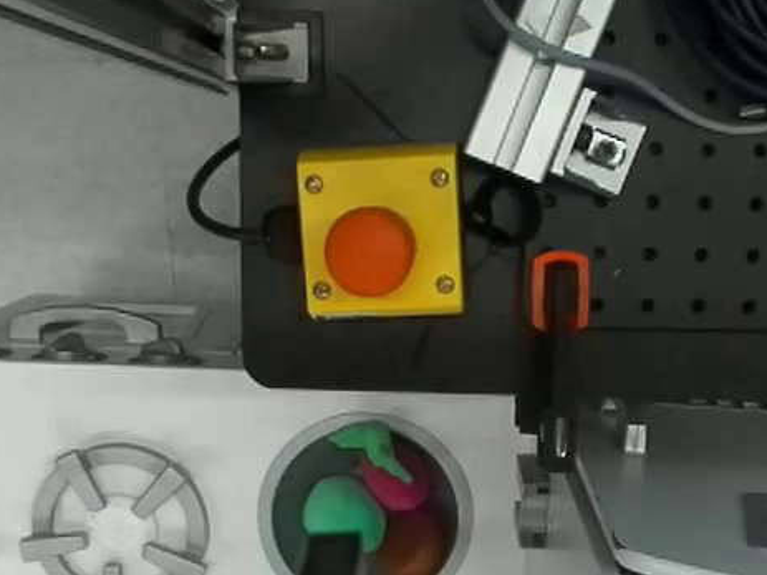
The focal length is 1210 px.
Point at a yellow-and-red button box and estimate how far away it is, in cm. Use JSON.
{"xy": [323, 202], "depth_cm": 54.9}
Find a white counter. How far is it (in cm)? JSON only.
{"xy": [168, 396], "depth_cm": 91.8}
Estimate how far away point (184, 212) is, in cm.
134.2
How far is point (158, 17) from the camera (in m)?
0.43
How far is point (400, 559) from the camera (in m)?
0.95
